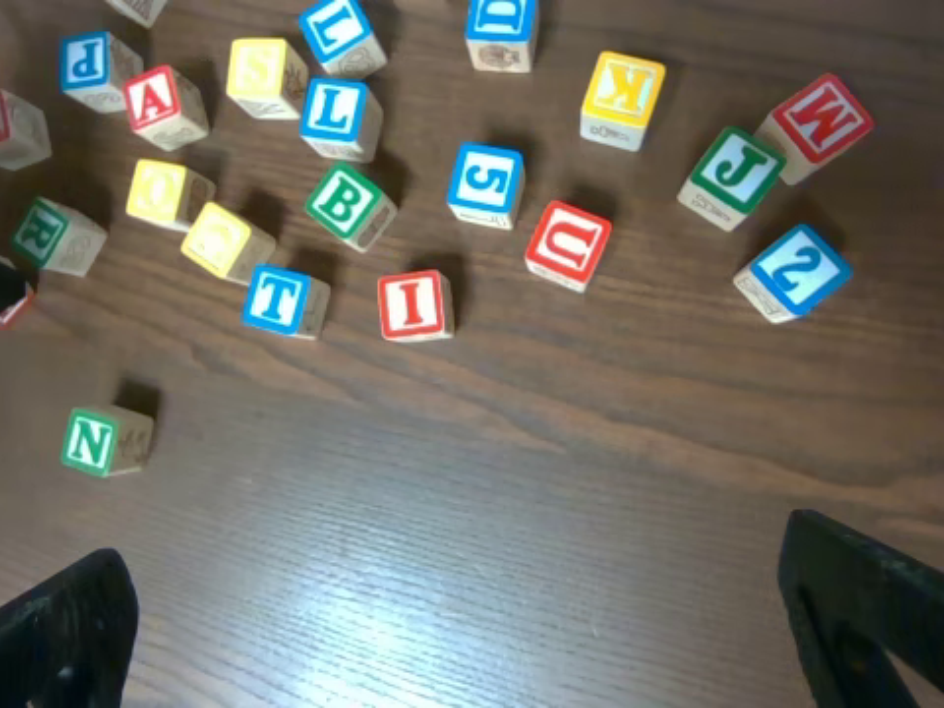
Is the red-faced wooden cube at (0, 120) closer to the image's left edge than to its right edge?
Answer:
yes
If this image were spun half a turn, would the gripper appear right of the red-faced wooden cube at (0, 120)?
Answer:
no
Which vertical edge of the frame is not the closest one to the yellow block at (626, 81), left or right?
Answer:
left
